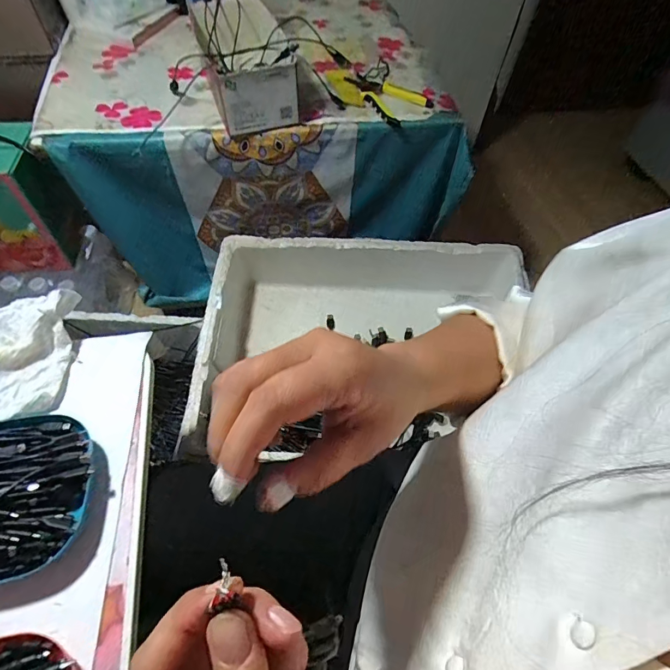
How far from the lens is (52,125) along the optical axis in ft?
2.155

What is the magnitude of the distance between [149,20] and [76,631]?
969mm

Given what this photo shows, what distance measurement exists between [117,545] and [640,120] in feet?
3.611

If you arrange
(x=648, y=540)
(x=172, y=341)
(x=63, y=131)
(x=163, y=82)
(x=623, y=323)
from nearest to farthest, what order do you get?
1. (x=648, y=540)
2. (x=623, y=323)
3. (x=63, y=131)
4. (x=163, y=82)
5. (x=172, y=341)

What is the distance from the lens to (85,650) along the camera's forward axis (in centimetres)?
32.6

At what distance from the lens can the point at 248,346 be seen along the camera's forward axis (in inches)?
34.77

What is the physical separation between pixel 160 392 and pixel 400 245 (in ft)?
1.947

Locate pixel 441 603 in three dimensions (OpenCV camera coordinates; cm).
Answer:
(6.2, 15.6, 24.2)

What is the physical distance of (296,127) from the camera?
0.686m

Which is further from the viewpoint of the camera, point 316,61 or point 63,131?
point 316,61

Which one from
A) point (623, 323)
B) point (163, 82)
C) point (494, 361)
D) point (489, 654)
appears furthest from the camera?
point (163, 82)

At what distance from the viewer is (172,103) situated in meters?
0.697

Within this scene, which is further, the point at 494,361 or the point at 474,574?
the point at 494,361

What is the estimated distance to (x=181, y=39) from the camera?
800 mm

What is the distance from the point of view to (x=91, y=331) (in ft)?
2.729

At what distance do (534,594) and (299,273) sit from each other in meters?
0.755

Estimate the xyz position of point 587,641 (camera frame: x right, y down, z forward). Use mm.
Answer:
(105, 128, 174)

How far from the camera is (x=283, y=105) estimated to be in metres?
0.661

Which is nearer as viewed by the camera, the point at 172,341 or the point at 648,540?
the point at 648,540

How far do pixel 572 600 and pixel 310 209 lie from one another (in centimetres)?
76.6

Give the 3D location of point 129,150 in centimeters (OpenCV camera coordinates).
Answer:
(-31.7, -28.4, 64.5)

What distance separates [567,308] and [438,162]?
62.2 cm

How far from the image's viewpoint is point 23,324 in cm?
43.9
